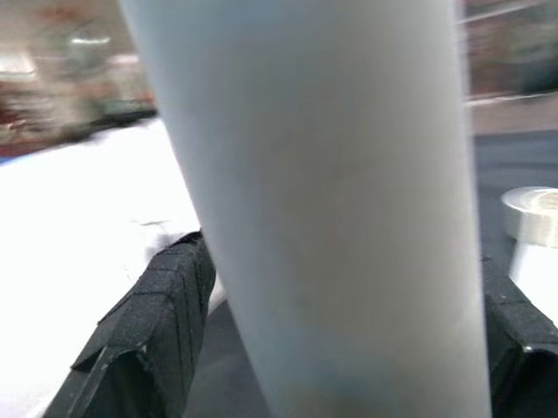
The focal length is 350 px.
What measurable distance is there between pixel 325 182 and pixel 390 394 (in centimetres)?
3.8

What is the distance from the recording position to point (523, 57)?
834 millimetres

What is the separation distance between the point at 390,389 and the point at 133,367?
0.138 feet

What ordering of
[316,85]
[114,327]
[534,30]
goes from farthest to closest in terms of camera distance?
1. [534,30]
2. [114,327]
3. [316,85]

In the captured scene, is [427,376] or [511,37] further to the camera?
[511,37]

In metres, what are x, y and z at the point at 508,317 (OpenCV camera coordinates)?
(0.042, 0.020, 0.064)

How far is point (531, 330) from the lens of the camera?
0.06 m

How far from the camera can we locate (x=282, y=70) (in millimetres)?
39

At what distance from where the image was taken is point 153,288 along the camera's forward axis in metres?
0.07

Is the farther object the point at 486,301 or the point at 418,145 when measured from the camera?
the point at 486,301

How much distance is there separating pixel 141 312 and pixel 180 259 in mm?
15

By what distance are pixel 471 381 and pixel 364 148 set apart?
0.05m

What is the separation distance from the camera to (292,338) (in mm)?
57

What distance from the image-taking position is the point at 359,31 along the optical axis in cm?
3.8

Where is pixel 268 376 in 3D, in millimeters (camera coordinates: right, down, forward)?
(-2, 30, 63)

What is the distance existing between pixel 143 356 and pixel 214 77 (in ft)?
0.15

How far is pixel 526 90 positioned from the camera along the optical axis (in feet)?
2.77

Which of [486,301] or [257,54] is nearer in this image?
[257,54]

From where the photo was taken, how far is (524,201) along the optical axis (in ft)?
1.18

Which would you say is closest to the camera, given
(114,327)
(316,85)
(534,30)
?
(316,85)

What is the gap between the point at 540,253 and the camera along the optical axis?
12.31 inches

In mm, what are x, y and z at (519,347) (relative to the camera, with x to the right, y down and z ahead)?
(41, 24, 59)
